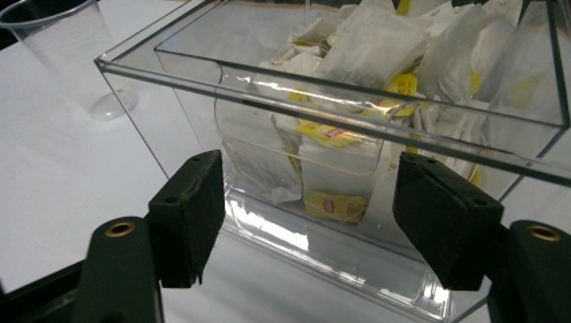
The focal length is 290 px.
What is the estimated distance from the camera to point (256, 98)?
0.085m

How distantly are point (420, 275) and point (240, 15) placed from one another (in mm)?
176

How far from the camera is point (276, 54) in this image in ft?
0.699

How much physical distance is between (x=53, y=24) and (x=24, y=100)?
0.519 feet

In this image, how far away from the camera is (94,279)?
0.174 feet

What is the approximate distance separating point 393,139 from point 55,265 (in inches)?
8.33

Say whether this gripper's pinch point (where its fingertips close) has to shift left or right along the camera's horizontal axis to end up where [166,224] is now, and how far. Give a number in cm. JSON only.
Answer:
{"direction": "left", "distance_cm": 3.7}

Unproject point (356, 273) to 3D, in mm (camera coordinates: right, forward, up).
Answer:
(38, 158, -61)

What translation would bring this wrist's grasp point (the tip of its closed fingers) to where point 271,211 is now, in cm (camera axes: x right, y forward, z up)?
(-1.8, 7.6, -2.6)

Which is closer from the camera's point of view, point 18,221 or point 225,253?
point 225,253

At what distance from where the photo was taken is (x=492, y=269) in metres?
0.065

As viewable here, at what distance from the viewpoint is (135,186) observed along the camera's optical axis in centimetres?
21.6

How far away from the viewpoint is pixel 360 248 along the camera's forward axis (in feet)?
0.546

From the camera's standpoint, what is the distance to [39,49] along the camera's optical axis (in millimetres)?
216

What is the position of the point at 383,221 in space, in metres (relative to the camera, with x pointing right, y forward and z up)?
(0.048, 0.144, -0.030)

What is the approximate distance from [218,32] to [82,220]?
157mm

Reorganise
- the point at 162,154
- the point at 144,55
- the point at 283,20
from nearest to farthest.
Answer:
the point at 144,55, the point at 162,154, the point at 283,20

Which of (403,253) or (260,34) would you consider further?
(260,34)

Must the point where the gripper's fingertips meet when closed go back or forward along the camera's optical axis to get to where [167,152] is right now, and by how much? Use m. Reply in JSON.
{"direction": "forward", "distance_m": 0.033}

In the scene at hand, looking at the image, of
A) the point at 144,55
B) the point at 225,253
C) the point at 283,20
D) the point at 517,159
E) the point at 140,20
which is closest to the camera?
the point at 517,159

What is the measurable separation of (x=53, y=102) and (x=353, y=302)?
0.343 m

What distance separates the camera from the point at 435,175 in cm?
7.9

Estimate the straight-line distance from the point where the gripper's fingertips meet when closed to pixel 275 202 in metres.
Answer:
0.074

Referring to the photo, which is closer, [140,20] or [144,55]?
[144,55]

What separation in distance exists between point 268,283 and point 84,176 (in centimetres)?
17.2

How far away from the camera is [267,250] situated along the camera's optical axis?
17.2cm

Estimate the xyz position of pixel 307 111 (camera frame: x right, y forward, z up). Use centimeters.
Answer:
(0.6, 7.9, 1.4)
